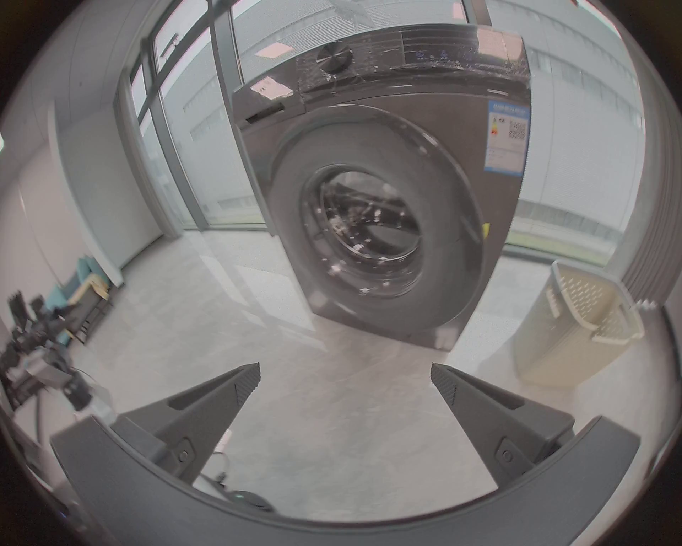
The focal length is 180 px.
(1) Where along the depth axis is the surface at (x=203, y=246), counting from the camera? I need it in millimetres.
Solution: roughly 1751 millimetres
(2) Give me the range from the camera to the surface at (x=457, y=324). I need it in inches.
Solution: roughly 18.0 inches
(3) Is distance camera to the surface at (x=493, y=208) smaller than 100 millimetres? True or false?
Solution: false
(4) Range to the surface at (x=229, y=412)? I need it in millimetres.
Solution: roughly 66 millimetres
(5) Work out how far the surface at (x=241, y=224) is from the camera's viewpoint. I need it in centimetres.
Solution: roughly 185.3 centimetres
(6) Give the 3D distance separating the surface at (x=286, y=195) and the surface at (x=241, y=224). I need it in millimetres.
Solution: roughly 1750 millimetres
